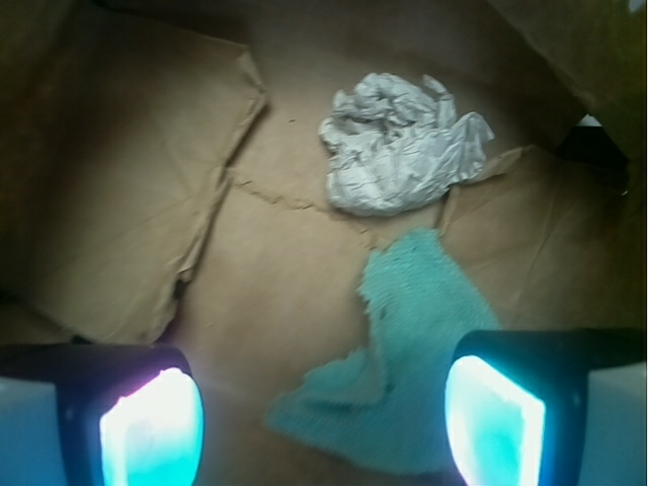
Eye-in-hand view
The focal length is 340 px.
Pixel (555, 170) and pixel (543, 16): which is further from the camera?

pixel (555, 170)

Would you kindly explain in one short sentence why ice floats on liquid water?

Ice floats because it is less dense than liquid water.

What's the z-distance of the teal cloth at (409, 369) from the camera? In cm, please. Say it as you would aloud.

thirteen centimetres

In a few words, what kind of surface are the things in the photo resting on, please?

Creased, torn brown paper or cardboard.

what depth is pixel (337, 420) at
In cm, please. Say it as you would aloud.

twelve centimetres

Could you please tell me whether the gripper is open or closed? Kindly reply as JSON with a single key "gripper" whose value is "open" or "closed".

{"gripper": "open"}

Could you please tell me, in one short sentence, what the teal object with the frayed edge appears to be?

It appears to be a piece of cloth.

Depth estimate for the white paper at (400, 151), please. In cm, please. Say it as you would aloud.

thirteen centimetres

